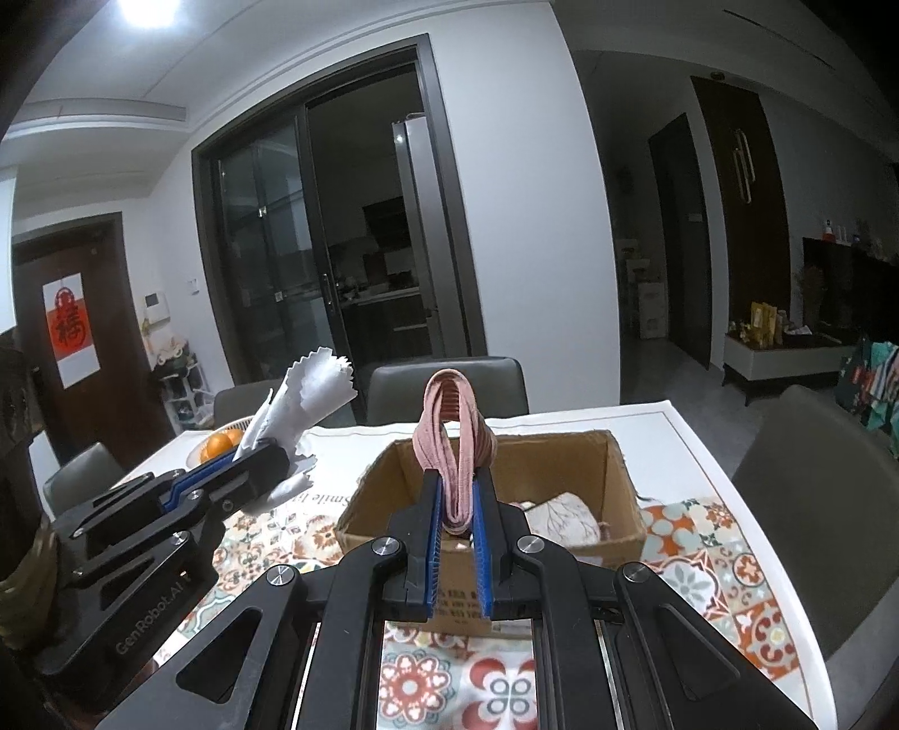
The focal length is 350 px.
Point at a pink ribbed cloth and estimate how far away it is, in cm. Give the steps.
Position in the image: (448, 393)
Opposite edges: (420, 464), (493, 435)
Size in pixels = sqrt((493 - 420)^2 + (464 - 435)^2) = 79 px
Physical size: about 2.9 cm
Depth = focal length * physical size / size in pixels = 350 * 2.9 / 79 = 12.8 cm
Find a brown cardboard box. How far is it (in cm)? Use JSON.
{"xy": [538, 467], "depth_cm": 34.2}
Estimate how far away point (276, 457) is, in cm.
13.6
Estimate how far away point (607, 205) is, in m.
1.163
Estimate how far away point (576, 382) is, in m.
1.483
